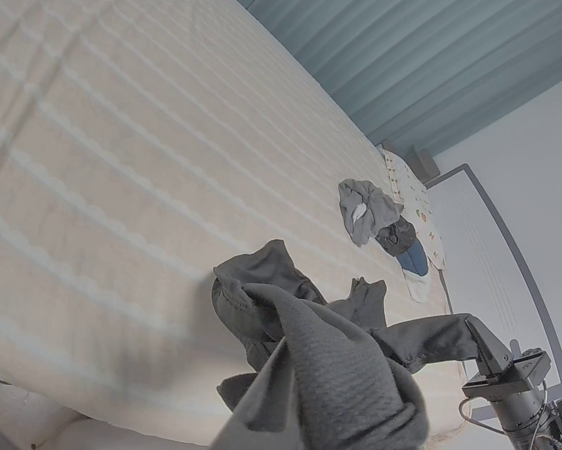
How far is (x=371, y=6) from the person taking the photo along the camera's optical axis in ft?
3.440

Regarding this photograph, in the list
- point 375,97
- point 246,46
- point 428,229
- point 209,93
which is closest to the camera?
point 209,93

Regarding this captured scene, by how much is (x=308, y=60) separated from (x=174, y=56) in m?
1.217

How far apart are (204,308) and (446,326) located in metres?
0.286

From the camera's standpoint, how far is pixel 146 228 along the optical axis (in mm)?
292

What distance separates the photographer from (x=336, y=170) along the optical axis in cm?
78.8

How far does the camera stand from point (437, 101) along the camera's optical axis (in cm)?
139.2

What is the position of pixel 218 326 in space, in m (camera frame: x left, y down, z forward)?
(0.082, 0.130, 0.306)

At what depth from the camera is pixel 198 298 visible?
303mm

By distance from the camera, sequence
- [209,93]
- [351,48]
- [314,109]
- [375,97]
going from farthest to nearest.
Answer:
[375,97], [351,48], [314,109], [209,93]

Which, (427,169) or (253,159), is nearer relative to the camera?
(253,159)

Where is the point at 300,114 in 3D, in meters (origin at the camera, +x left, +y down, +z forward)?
(-0.063, -0.379, 0.795)

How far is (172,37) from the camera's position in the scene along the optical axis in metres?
0.473

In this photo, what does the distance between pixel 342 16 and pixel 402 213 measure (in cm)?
121.2

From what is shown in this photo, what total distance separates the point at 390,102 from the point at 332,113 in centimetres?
71.7

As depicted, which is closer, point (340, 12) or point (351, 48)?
point (340, 12)

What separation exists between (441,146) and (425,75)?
0.637m

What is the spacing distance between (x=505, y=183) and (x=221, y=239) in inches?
63.93

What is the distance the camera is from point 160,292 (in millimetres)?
274

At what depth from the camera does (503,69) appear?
1.067 m

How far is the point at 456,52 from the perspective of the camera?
110.3 centimetres

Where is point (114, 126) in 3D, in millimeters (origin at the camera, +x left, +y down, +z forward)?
(244, -136, 306)

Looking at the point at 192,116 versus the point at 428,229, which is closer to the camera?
the point at 192,116
